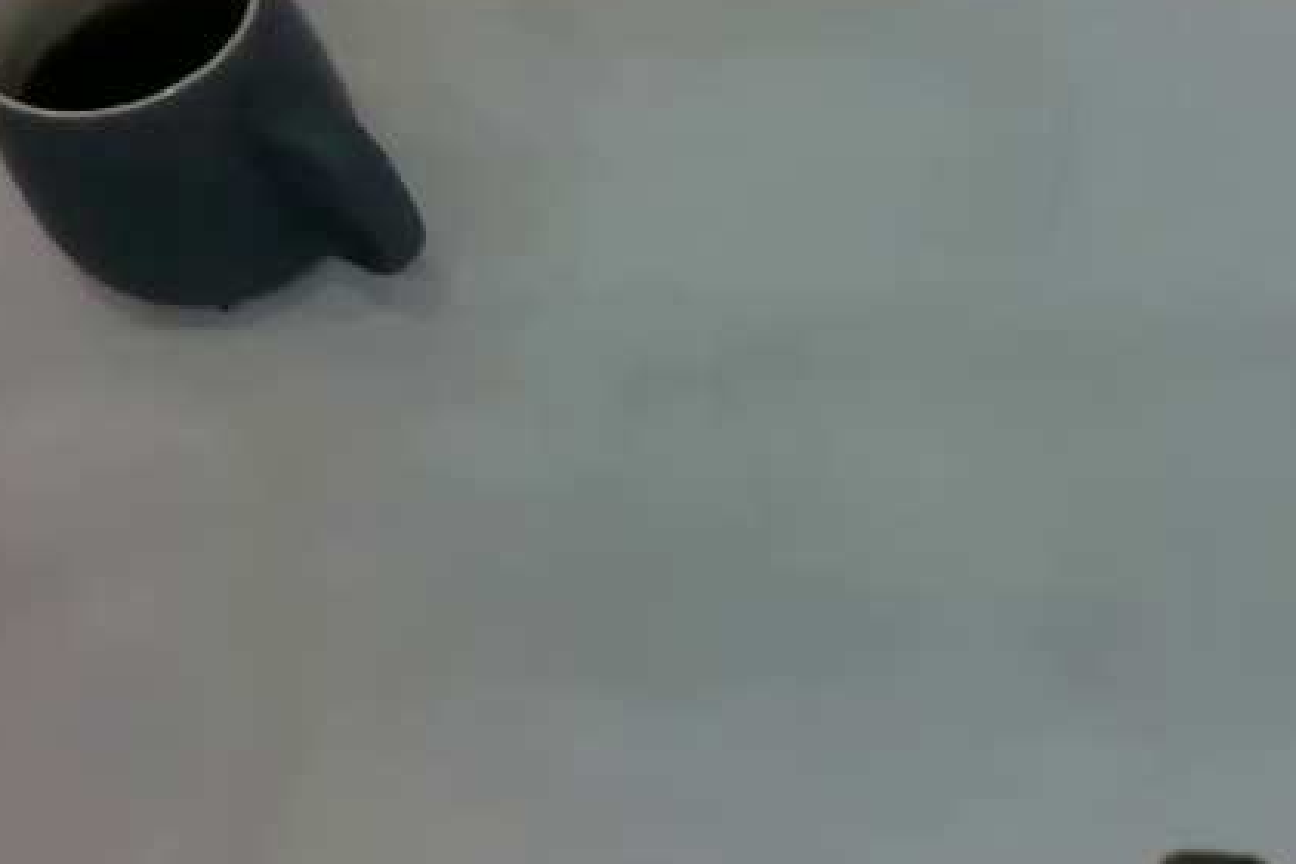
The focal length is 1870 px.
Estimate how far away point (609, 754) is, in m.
0.498
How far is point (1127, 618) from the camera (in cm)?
51.9
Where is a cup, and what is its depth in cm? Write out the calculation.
Position in the image: (202, 152)
Endpoints: (34, 208), (316, 42)
Size in the image = √((316 - 34)² + (208 - 42)²) = 327 px
Real size ≈ 9.1 cm
Distance = focal length × real size / size in the image = 1870 × 9.1 / 327 = 52.0 cm
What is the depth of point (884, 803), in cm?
49.2
